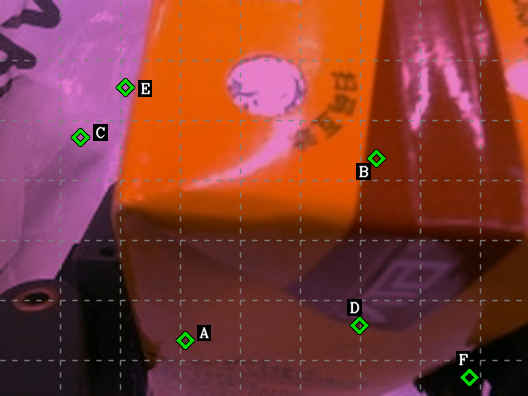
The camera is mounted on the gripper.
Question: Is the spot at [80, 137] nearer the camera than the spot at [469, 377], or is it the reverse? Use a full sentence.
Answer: Between the spot at [80, 137] and the spot at [469, 377], the one that comes first in depth is the spot at [469, 377].

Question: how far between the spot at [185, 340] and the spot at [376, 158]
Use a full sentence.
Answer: Going straight from the spot at [185, 340] to the spot at [376, 158] covers 1.5 in.

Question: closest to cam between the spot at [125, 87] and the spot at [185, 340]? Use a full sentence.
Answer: For the spot at [125, 87] versus the spot at [185, 340], closer to the camera is the spot at [185, 340].

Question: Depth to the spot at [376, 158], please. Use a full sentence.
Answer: From the lens, the spot at [376, 158] is about 1.9 in away.

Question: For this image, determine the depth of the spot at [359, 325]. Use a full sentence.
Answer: The estimated depth of the spot at [359, 325] from the camera is 2.6 in.

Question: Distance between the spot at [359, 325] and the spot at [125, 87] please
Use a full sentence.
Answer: The distance separating the spot at [359, 325] and the spot at [125, 87] is roughly 6.3 in.

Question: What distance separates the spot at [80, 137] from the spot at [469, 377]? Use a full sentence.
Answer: The direct distance between the spot at [80, 137] and the spot at [469, 377] works out to 5.9 in.

